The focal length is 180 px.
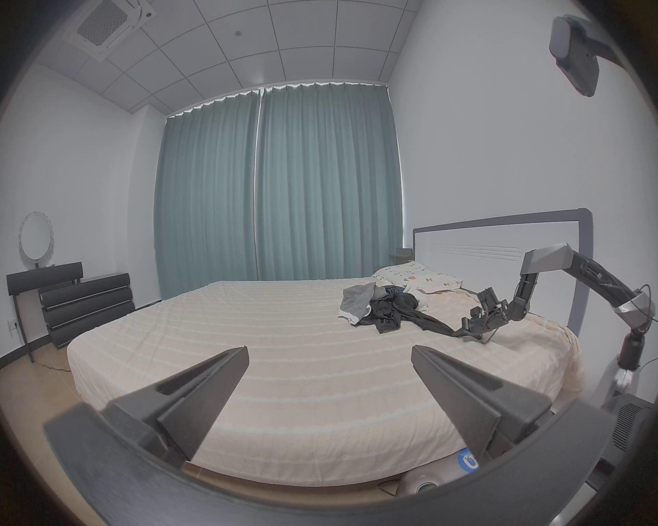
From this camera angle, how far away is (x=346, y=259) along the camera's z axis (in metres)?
2.009

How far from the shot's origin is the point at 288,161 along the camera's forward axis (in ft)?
6.111

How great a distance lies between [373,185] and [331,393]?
2045 mm

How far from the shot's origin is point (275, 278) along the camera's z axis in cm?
201.0

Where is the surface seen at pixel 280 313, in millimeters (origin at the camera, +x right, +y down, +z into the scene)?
(-236, 253, 848)

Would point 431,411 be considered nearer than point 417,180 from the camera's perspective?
Yes

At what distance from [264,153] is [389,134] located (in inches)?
60.56

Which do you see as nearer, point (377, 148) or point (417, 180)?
point (417, 180)

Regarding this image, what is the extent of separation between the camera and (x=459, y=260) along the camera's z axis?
3.321ft

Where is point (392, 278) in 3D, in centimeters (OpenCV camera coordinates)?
(48.3, 11.8, 129.2)

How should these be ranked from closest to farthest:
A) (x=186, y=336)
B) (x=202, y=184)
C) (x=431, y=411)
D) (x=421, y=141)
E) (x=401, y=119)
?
(x=431, y=411) → (x=186, y=336) → (x=421, y=141) → (x=401, y=119) → (x=202, y=184)

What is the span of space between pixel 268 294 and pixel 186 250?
1681 mm

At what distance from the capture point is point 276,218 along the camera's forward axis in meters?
1.939

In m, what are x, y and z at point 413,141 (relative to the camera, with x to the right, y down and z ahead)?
(0.864, -1.237, 1.482)

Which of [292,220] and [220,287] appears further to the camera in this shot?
[292,220]

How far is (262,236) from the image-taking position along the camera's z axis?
1958 mm

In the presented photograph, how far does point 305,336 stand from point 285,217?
1579 millimetres

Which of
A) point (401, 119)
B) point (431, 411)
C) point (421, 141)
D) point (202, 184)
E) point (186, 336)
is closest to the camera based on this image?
point (431, 411)

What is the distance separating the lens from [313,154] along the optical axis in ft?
6.099

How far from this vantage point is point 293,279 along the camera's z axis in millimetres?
2016

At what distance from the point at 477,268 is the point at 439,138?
104.0cm

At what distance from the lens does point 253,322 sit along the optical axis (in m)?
0.739

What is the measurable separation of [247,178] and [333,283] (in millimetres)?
1579
